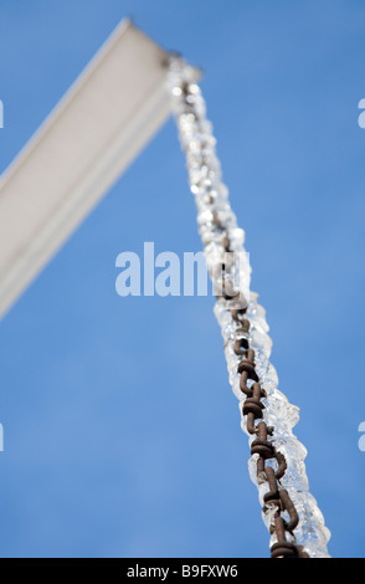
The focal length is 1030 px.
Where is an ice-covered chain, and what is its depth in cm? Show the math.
Position in the image: (247, 341)
Opposite edges: (173, 57), (307, 557)
Span in pixels = sqrt((307 - 173)^2 + (557 - 57)^2) = 518 px
Actual span ≈ 90.0 cm
Depth = focal length * actual span / span in pixels = 1030 * 90.0 / 518 = 179.0 cm
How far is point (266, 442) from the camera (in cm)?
164.6
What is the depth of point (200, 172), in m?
2.394
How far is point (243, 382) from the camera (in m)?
1.748
